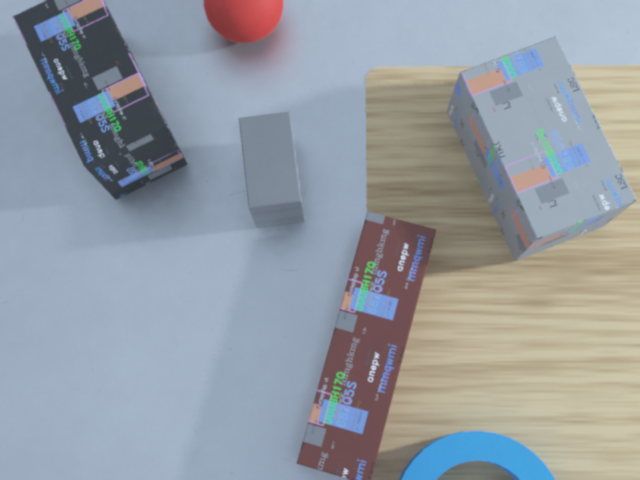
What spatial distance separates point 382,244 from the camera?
602 mm

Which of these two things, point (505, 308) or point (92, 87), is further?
point (505, 308)

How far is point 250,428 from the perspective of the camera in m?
0.614

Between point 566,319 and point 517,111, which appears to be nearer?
point 517,111

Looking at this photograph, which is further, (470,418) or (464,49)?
(464,49)

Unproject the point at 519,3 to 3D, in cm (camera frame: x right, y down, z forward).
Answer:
(15.8, -18.7, 68.3)

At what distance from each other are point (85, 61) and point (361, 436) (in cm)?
31.5

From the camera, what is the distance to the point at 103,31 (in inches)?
23.32

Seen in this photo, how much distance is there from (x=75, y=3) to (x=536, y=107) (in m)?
0.325

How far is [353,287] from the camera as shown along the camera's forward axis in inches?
23.45

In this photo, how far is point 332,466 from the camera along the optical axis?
56.9 cm

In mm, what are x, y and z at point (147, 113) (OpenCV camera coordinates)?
(-116, -85, 578)

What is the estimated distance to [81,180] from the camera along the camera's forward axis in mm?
658

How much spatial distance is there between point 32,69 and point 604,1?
0.455 metres

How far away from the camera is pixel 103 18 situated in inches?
23.40

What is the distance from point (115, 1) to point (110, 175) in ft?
0.556

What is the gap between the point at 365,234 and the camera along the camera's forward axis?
1.981 ft
